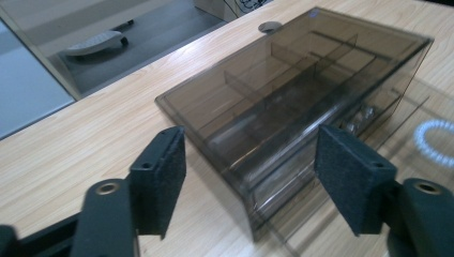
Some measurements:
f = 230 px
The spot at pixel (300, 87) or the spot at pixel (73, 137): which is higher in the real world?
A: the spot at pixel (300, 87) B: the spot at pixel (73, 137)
A: the spot at pixel (300, 87)
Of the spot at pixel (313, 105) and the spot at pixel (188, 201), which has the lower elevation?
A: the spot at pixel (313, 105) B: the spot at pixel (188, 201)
B: the spot at pixel (188, 201)
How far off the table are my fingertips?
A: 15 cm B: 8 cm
A: 15 cm
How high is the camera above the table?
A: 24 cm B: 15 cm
A: 24 cm
